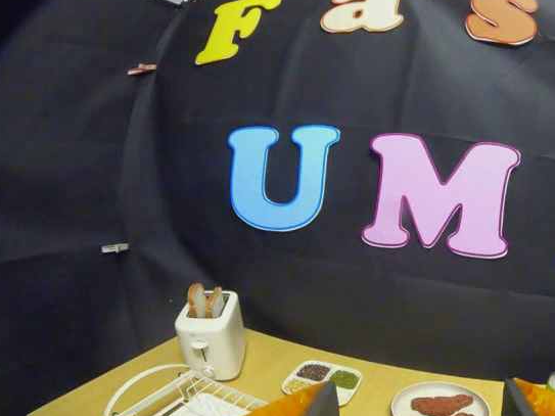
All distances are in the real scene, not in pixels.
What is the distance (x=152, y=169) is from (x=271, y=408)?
45.47 inches

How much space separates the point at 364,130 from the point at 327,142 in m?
0.10

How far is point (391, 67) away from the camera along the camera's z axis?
0.77m

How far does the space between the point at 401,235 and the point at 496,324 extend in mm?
360

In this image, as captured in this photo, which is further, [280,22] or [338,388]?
[280,22]

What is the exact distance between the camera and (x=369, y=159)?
796 millimetres

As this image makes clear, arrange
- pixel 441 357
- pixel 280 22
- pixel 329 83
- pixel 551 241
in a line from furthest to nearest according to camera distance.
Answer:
pixel 280 22, pixel 329 83, pixel 441 357, pixel 551 241

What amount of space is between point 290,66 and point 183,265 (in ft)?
2.54

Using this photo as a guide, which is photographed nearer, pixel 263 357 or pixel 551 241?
pixel 551 241

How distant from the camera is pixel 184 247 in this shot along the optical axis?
3.660 ft

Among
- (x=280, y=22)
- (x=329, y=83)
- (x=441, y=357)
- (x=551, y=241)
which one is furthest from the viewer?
(x=280, y=22)

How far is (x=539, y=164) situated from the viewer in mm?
601

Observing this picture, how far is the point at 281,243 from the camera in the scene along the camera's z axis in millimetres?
914

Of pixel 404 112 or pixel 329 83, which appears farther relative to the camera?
pixel 329 83

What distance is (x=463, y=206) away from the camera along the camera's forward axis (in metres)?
0.69

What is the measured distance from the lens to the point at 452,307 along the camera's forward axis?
0.70 metres

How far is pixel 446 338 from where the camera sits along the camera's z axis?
704 mm

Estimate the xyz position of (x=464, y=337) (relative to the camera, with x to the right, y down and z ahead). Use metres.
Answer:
(0.448, 0.377, 0.681)

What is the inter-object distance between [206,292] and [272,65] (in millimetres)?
734

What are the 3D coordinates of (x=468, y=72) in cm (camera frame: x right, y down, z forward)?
(42.4, -41.2, 67.9)

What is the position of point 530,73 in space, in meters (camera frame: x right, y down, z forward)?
(0.569, -0.428, 0.603)

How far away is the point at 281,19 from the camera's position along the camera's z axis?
93.4 centimetres

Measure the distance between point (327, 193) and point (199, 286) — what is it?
0.41 meters
